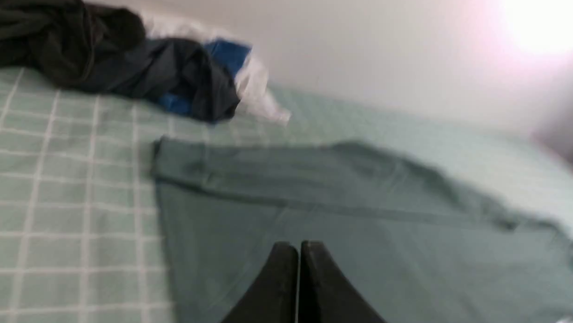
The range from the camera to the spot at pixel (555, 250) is 28.8 inches.
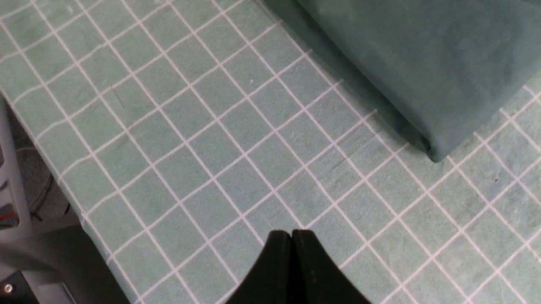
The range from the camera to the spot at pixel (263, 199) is 15.0 inches.
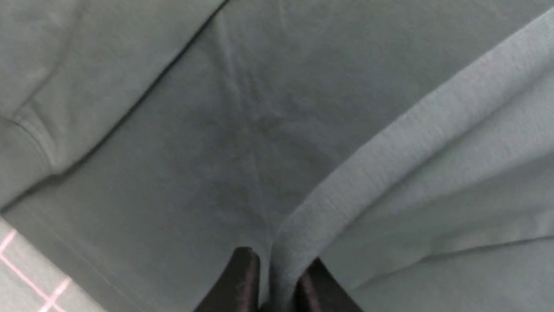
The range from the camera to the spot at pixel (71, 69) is 8.2 inches.
